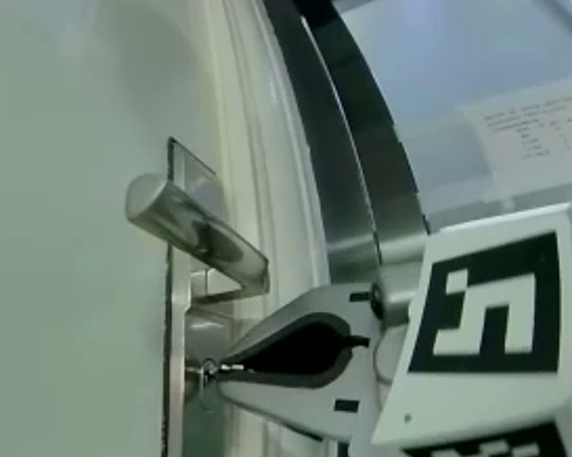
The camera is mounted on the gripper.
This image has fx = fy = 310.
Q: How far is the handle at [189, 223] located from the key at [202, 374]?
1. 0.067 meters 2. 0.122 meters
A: 2
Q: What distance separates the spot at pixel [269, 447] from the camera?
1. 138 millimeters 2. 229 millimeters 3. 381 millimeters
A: 2
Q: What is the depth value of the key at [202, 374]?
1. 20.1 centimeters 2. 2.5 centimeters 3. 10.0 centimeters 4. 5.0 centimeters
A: 1
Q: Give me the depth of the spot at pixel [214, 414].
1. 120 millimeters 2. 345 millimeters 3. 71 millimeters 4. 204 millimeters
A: 4
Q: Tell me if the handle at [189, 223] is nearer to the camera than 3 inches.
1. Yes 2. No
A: 2
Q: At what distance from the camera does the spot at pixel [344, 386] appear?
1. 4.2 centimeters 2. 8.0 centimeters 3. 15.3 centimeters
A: 3
